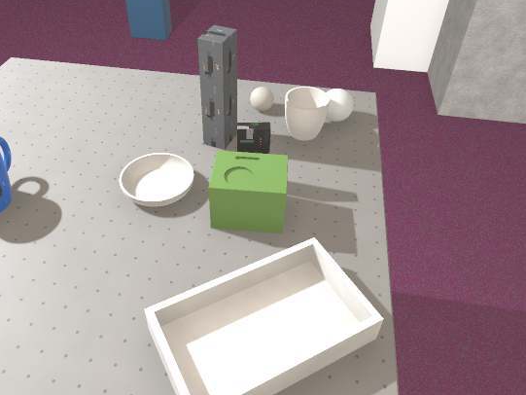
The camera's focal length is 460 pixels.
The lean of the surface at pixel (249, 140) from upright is 0 deg.
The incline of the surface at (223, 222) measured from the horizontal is 90 deg.
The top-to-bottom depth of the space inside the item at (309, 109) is 2 inches.
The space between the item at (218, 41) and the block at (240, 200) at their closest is 4 inches.
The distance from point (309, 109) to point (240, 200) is 9 inches.
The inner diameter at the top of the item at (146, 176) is 4 inches.
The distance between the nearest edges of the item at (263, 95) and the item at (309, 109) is 2 inches.
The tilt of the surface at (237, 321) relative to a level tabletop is 0 deg.
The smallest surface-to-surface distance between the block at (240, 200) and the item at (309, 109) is 5 inches.
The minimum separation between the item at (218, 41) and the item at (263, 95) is 3 inches.
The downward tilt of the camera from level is 44 deg.
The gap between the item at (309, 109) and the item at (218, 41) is 3 inches.
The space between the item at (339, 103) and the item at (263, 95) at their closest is 3 inches.
